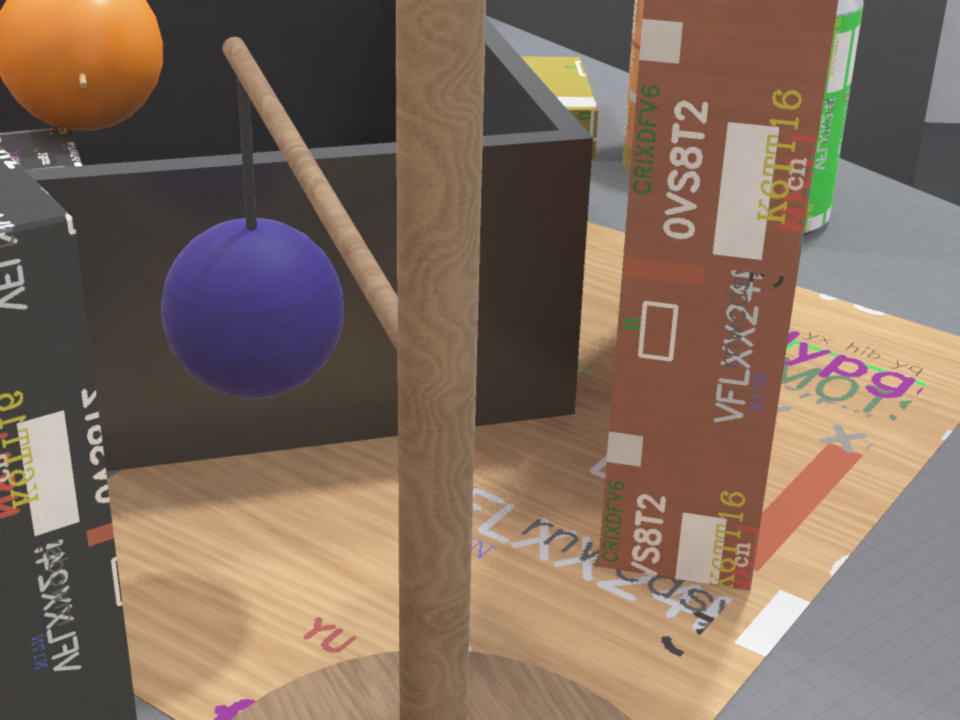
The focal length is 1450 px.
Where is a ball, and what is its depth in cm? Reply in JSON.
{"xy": [252, 308], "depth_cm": 42.8}
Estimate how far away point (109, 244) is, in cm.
50.5
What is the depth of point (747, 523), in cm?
48.3
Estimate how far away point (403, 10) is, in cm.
27.2
